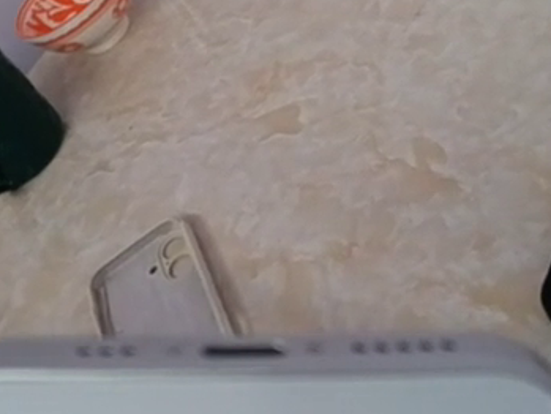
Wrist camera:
The actual distance between the spot at (x=228, y=56) and the spot at (x=18, y=176) is close to 18.8 cm.
The depth at the spot at (x=228, y=56) is 58.3 cm.
From the viewpoint, the spot at (x=18, y=176) is farther than the spot at (x=307, y=400) by approximately 53.1 cm.
The depth at the spot at (x=472, y=294) is 36.8 cm.
In the real scene, the spot at (x=101, y=331) and the spot at (x=472, y=294) are separated by 21.6 cm, point to point.
The direct distance between the spot at (x=398, y=359) and the spot at (x=307, y=400) works out to 1.0 cm.
The depth at the spot at (x=101, y=331) is 46.0 cm.
Of the spot at (x=2, y=266) and the spot at (x=398, y=359), the camera is closer to the spot at (x=398, y=359).
